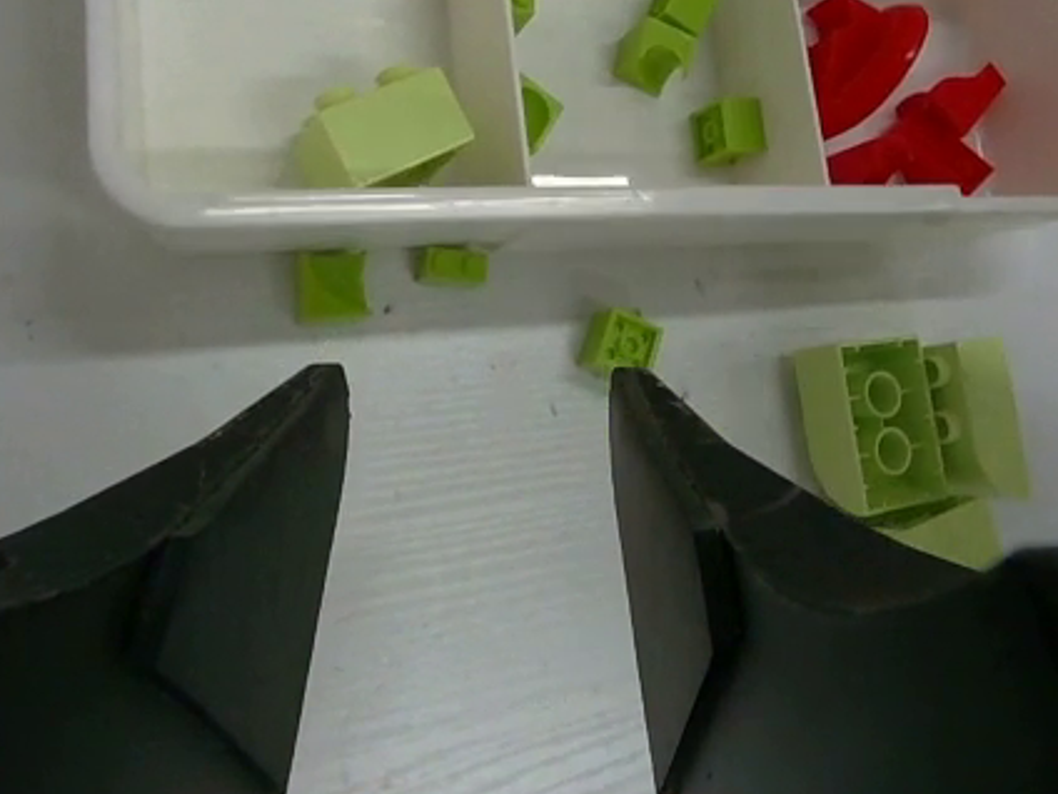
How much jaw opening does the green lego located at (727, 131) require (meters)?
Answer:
Around 0.020 m, I'd say.
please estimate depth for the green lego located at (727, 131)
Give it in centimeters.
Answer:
The depth is 27.3 cm.
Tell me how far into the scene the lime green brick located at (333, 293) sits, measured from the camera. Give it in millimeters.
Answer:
Approximately 230 mm.
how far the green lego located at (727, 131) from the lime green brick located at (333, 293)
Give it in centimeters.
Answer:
Roughly 11.9 cm.
